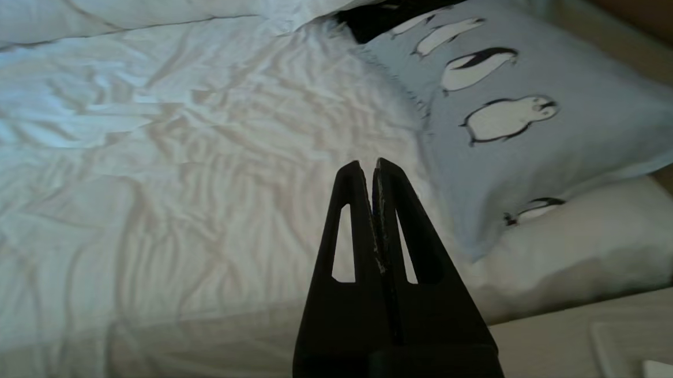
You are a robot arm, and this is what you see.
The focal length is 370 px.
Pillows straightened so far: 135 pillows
What distance separates the surface at <601, 333> from the camera in cm? Reply in plain English. Answer: The depth is 48.1 centimeters.
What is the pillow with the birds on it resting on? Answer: The white bedding
Camera distance of the surface at <106, 19> in cm? Reply in plain English. Answer: Around 124.3 centimeters.
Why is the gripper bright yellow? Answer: The gripper isn't yellow; it is black.
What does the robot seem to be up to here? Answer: Possibly tidying or making a bed
Compare the bed @ <176, 168> with the penguin pillow @ <527, 127>: which one is closer to the camera? Reply in plain English. Answer: The penguin pillow is nearer.
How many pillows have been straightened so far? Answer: So far, 135 pillows have been straightened.
